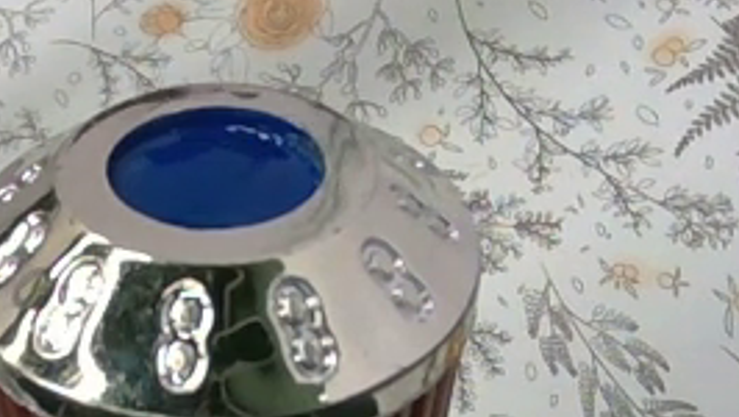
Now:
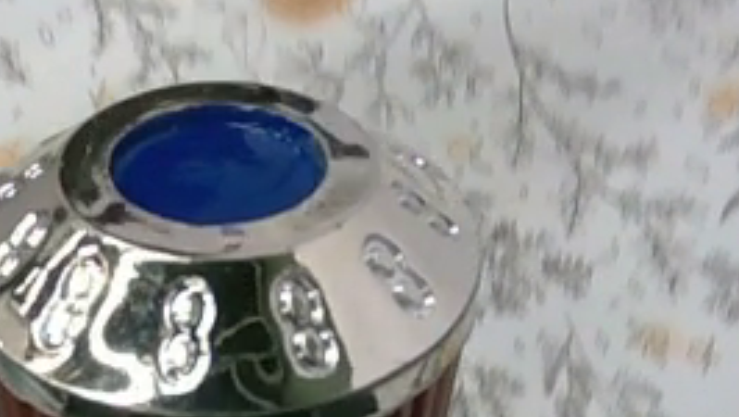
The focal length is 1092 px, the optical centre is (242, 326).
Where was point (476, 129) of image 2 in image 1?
[443, 113]
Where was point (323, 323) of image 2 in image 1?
moved
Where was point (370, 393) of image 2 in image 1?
moved
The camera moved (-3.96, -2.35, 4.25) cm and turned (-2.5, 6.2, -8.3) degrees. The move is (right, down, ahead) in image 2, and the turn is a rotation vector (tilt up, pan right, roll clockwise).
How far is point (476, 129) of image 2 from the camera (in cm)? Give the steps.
Same point in image 1: (443, 113)
Lens distortion: small
Corrected for the turn = (443, 113) rotated by (2.5, -6.2, 8.3) degrees = (356, 90)
Parallax in x = 356 − 476 = -120 px
Pixels from centre = 356 − 242 = 114 px
Depth = (focal length × move right − pixels from centre × move ahead) / parallax = (1092 × (-3.96) − 114 × 4.25) / (-120) = (-4324.32 − 484.5) / (-120) = -4808.82 / (-120) = 40.1 cm
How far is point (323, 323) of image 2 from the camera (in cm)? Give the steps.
Same point in image 1: it moved, so can't triangulate
Depth ≈ 7.3 cm
